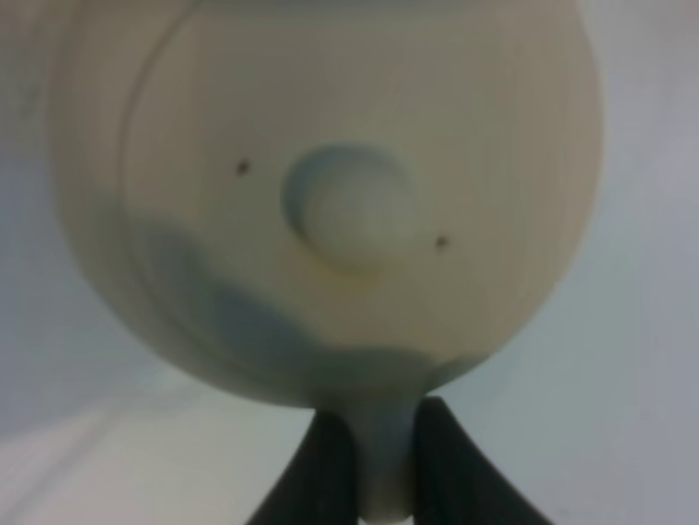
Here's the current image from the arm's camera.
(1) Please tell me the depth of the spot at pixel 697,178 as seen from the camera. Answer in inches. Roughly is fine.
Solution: It's 9 inches away.
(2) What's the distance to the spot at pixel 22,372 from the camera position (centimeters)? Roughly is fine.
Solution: Close to 15 centimeters.
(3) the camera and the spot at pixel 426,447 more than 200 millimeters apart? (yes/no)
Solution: No
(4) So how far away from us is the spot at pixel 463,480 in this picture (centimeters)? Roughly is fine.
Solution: 9 centimeters from the camera.
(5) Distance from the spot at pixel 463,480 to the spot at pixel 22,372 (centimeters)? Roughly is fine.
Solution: ~11 centimeters
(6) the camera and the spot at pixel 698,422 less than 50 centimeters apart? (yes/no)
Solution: Yes
